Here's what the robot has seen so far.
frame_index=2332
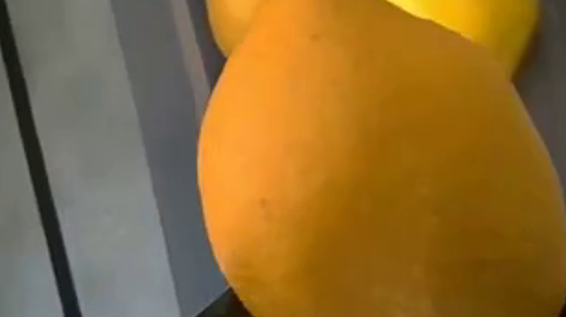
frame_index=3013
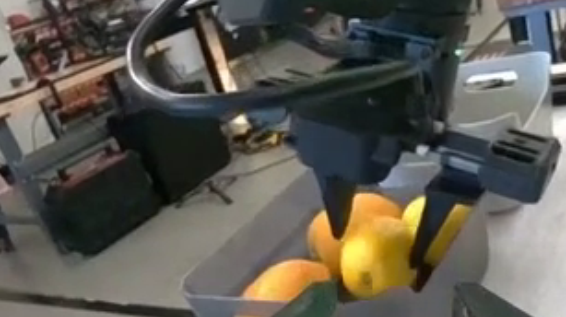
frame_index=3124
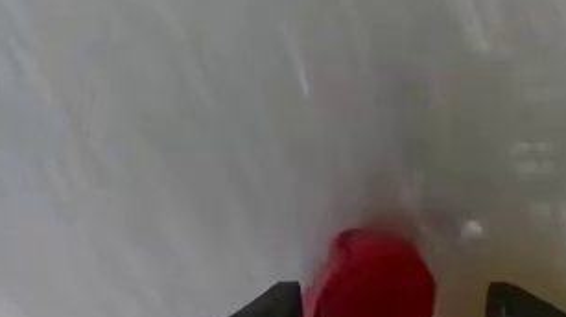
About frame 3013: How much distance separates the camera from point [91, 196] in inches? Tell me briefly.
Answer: Estimated at 125.2in.
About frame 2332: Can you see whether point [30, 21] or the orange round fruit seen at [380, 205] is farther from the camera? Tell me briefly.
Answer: point [30, 21]
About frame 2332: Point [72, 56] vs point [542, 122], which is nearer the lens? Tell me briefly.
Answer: Point [542, 122] is closer to the camera.
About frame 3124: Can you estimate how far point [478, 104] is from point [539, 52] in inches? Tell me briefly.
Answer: Estimated: 0.6in.
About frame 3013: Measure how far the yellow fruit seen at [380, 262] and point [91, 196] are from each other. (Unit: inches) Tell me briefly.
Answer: About 118.3in.
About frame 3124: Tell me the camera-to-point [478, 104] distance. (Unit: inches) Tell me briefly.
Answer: I'd say 4.7in.
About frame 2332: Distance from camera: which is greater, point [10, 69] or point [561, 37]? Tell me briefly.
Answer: Point [10, 69], by depth.
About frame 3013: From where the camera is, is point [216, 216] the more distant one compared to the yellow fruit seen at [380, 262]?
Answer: yes
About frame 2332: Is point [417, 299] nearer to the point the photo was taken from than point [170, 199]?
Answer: yes
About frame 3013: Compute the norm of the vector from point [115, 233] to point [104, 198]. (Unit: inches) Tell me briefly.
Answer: About 7.7in.
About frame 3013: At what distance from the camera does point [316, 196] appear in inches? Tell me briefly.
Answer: 18.4in or so.
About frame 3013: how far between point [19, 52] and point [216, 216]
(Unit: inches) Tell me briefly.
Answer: Looks like 72.6in.
